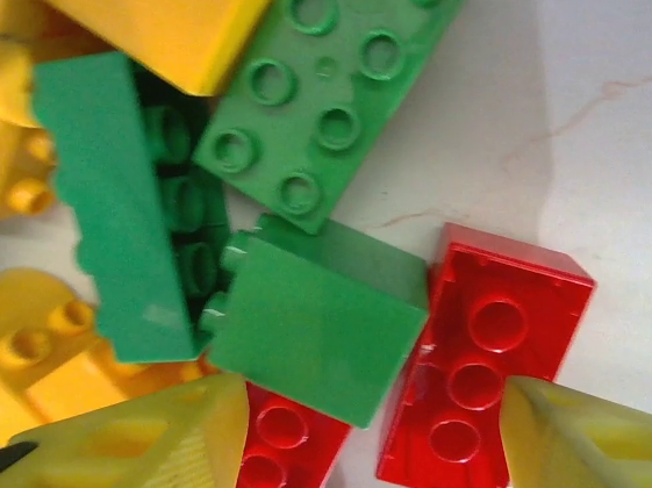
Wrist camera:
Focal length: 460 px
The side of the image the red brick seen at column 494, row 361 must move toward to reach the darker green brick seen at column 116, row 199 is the left.
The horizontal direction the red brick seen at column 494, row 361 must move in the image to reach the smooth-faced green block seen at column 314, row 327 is left.
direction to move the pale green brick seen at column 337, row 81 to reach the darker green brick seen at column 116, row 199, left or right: left
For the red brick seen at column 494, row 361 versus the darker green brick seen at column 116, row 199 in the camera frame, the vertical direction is down.
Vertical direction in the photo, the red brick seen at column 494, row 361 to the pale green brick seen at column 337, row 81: up.
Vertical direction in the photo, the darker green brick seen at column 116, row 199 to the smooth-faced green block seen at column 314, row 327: down.
